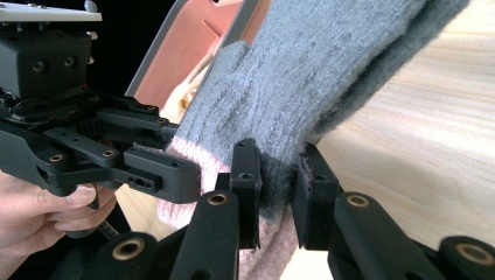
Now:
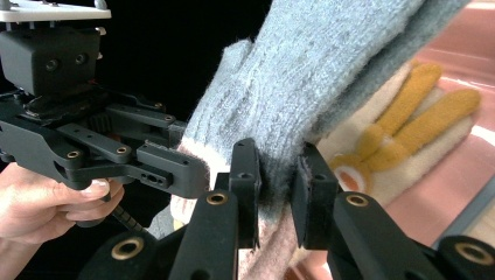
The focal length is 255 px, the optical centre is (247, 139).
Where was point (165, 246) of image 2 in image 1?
on the gripper
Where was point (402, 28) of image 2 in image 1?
moved
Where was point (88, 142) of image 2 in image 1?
moved
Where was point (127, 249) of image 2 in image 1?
on the gripper
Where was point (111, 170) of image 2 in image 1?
moved
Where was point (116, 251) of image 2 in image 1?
on the gripper
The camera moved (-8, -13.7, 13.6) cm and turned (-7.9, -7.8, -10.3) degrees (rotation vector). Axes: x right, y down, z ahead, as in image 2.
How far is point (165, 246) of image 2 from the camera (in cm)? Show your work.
Same point in image 1: it moves with the camera, so can't triangulate
Depth ≈ 6.0 cm
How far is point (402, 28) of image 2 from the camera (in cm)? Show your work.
Same point in image 1: it moved, so can't triangulate
Depth ≈ 7.9 cm
